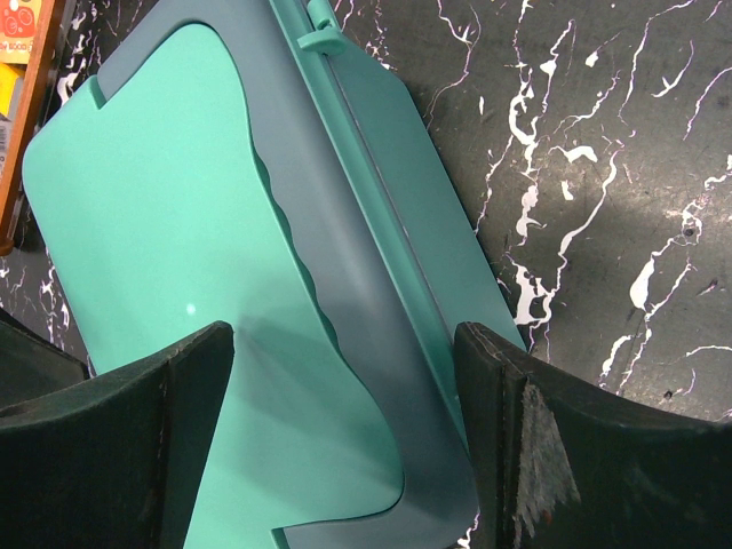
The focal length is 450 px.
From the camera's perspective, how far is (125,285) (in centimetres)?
17.9

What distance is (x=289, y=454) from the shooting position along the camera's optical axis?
0.154m

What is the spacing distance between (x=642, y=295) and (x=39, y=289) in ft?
1.818

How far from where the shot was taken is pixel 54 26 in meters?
0.386

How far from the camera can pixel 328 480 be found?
0.486 ft

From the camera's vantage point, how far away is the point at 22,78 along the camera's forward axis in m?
0.408

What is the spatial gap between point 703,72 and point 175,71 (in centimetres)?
23.6

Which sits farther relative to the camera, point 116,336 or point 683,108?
point 683,108

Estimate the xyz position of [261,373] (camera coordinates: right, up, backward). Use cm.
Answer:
(-3.6, -3.2, -15.4)

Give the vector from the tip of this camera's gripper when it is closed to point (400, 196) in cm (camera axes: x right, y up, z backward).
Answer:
(2.0, 4.6, -1.3)

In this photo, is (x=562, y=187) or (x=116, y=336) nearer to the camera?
(x=116, y=336)

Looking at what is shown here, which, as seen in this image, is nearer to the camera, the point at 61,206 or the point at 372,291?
the point at 372,291

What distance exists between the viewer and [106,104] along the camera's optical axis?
0.557 feet

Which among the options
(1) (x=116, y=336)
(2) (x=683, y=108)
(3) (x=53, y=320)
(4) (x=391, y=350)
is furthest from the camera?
(3) (x=53, y=320)

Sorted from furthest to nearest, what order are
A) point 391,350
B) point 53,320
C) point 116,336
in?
point 53,320 → point 116,336 → point 391,350

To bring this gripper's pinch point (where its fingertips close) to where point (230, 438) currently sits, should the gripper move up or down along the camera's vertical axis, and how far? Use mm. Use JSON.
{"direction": "down", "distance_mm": 42}

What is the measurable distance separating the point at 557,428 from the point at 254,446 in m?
0.118

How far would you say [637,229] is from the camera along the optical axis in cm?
23.4

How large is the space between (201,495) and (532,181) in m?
0.226

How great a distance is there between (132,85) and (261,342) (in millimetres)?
105

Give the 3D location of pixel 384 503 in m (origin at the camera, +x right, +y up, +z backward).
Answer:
(0.006, -0.070, -0.140)

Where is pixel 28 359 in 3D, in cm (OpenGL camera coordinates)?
(-16.1, -3.8, -21.1)

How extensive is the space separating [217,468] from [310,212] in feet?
0.350

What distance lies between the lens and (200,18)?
5.64 inches

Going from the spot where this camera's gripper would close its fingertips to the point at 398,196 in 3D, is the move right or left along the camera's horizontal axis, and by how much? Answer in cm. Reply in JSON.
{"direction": "right", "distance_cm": 1.9}

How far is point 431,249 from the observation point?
0.560 ft

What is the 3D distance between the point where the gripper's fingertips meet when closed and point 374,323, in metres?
0.020
